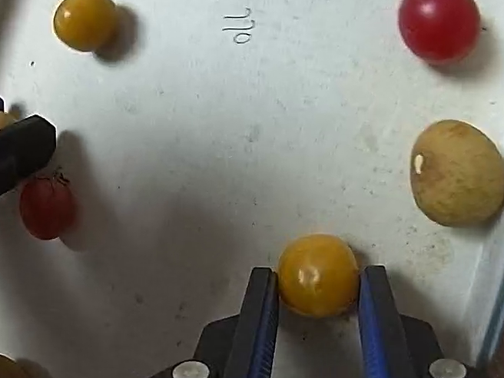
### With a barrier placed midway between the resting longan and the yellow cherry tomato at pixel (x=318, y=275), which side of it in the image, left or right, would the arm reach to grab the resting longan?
right

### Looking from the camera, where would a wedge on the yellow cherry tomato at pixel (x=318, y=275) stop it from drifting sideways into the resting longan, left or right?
right

